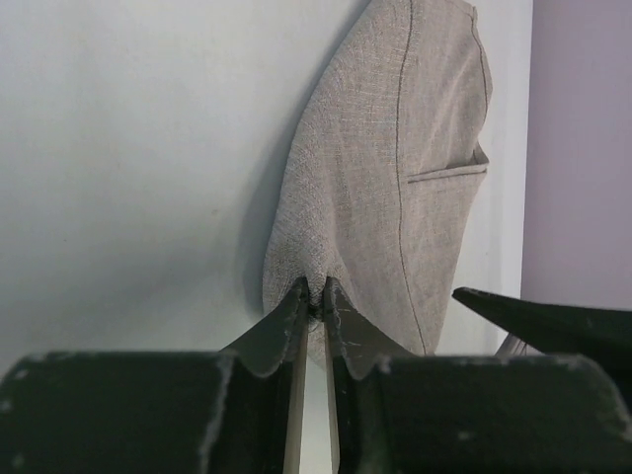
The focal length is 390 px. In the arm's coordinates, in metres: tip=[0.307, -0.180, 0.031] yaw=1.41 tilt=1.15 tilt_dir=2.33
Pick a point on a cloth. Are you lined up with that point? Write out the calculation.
Cloth: at (387, 163)
Where the gripper would land if lowered vertically: (277, 277)
Gap right in the picture ≈ 0.094 m
Gap up in the picture ≈ 0.056 m
Picture right, in the arm's axes = (cos(yaw), sin(yaw)) = (cos(1.41), sin(1.41)) = (0.160, 0.987)
Picture up, in the arm's axes = (-sin(yaw), cos(yaw)) = (-0.987, 0.160)
Move = gap right × picture right + gap up × picture up = 0.094 × (0.160, 0.987) + 0.056 × (-0.987, 0.160) = (-0.040, 0.102) m
New position = tip + move = (0.307, -0.180) + (-0.040, 0.102) = (0.267, -0.078) m
Distance to move = √((-0.040)² + 0.102²) = 0.110 m
Lined up (within 0.02 m)? 0.110 ≥ 0.02, so no
